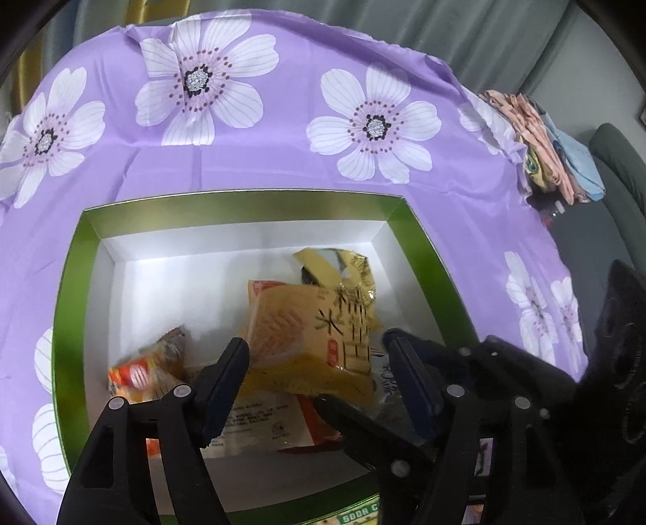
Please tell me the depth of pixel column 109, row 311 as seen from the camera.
About 14.4 centimeters
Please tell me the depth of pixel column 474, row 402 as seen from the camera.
About 6.3 centimeters
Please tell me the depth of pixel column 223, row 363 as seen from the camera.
About 8.8 centimeters
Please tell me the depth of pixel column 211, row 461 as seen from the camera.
About 12.0 centimeters
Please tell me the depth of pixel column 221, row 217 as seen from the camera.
About 17.1 centimeters
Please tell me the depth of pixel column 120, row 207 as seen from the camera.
About 12.4 centimeters
